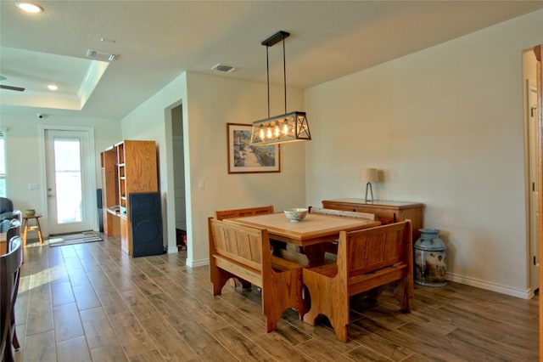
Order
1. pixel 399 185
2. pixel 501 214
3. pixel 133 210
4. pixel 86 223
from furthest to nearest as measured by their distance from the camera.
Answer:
pixel 86 223 → pixel 133 210 → pixel 399 185 → pixel 501 214

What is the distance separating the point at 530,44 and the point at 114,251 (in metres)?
6.03

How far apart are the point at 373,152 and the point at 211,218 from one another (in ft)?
7.90

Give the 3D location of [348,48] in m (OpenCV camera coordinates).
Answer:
(0.86, -1.49, 3.67)

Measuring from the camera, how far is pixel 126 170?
5.13 metres

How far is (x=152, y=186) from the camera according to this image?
5.29 metres

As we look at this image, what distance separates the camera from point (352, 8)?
9.02 feet

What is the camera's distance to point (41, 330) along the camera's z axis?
2629 mm

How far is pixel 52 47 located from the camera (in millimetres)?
3385

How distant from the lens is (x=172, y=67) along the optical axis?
4.15 meters

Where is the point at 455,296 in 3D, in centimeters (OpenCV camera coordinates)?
(180, 112, 318)

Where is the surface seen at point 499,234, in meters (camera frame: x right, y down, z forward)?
(2.25, 0.53, 3.22)

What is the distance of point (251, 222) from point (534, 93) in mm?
3067

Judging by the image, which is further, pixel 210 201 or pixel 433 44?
pixel 210 201

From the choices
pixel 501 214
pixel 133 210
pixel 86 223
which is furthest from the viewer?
pixel 86 223

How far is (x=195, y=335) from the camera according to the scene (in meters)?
2.54

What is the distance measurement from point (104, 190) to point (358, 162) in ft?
17.2

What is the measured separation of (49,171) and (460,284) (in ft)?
25.3

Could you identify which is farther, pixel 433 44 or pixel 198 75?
pixel 198 75

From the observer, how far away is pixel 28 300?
3273 mm

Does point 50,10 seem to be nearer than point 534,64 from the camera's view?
Yes

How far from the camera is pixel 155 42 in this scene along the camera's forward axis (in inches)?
131

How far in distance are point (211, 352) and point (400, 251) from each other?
1.73 metres
